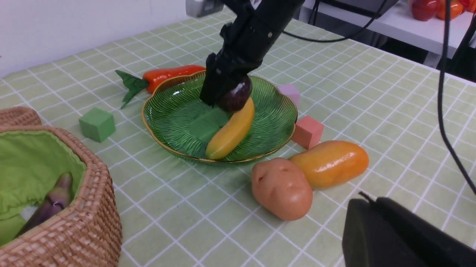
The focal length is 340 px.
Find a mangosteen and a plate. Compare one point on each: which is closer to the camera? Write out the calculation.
Mangosteen: at (233, 100), depth ≈ 49.1 cm
Plate: at (182, 121), depth ≈ 57.3 cm
Compare the depths: 49.1 < 57.3
Closer: mangosteen
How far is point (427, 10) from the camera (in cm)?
109.1
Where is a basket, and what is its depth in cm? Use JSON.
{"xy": [75, 240], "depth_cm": 27.3}
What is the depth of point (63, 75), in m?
0.663
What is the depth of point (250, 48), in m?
0.441
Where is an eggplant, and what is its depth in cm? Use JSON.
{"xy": [57, 201], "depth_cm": 34.5}
